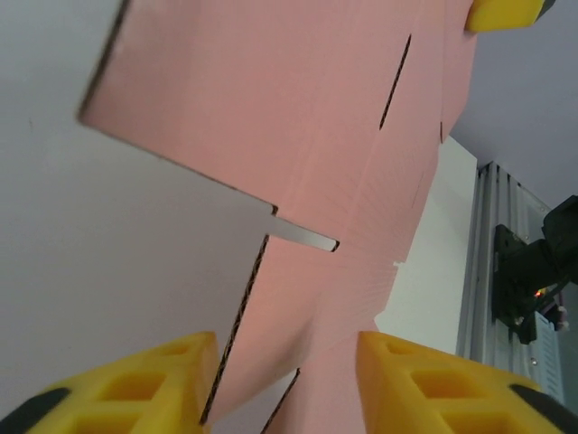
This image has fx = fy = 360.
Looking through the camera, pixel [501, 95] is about 653mm away.
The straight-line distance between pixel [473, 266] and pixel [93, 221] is 490mm.
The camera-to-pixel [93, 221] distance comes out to 286mm.
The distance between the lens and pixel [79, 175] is 301mm.
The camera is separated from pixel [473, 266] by 512mm.
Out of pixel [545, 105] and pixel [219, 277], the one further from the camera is pixel [545, 105].
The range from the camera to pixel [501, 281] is 501mm.
